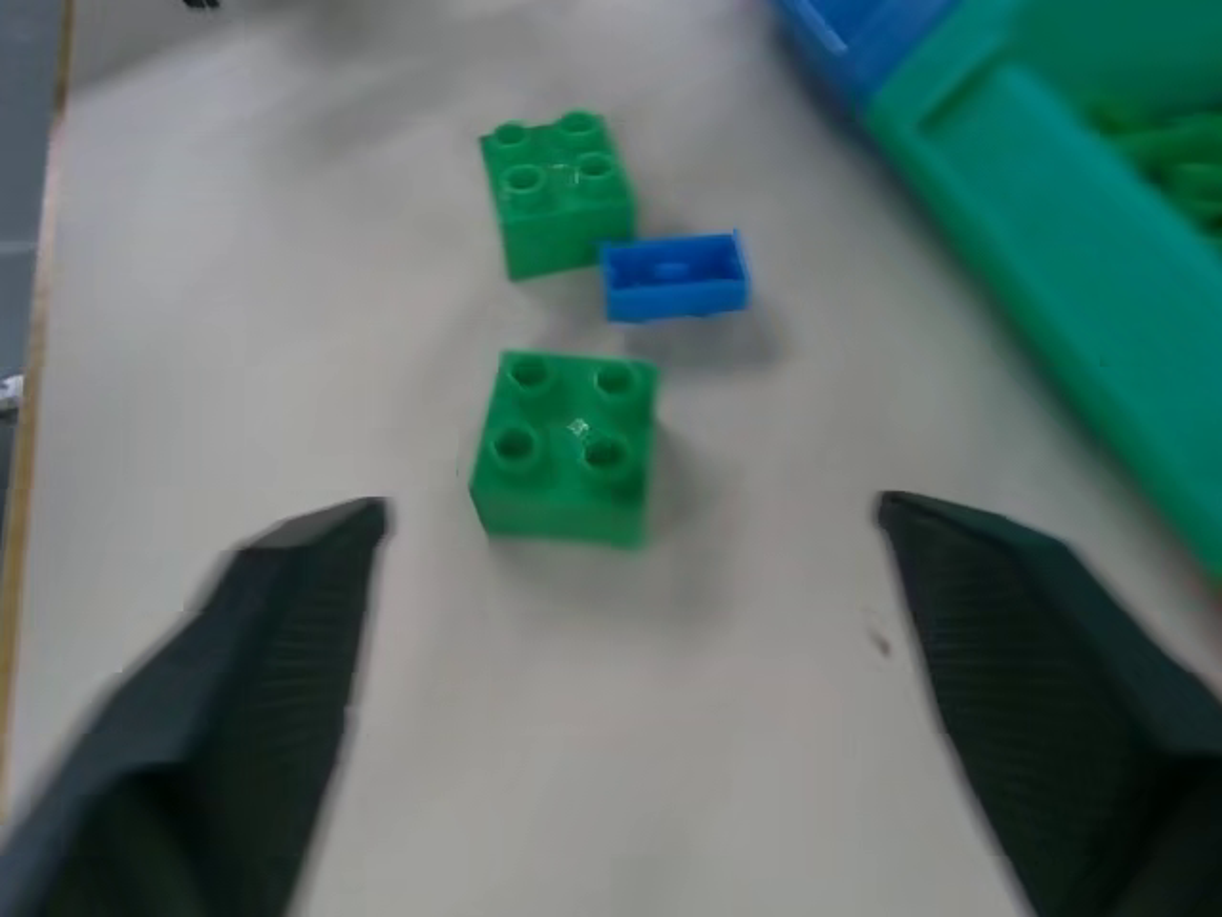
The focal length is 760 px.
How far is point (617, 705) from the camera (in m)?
0.14
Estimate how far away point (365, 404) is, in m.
0.17
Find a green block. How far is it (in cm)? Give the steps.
Pixel: (562, 195)
Edges: (546, 124), (576, 266)
Size in the image = sqrt((576 - 546)^2 + (266 - 124)^2) = 145 px
True size ≈ 3.5 cm
Distance = focal length * true size / size in the image = 760 * 3.5 / 145 = 18.3 cm
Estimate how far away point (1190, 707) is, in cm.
5.9
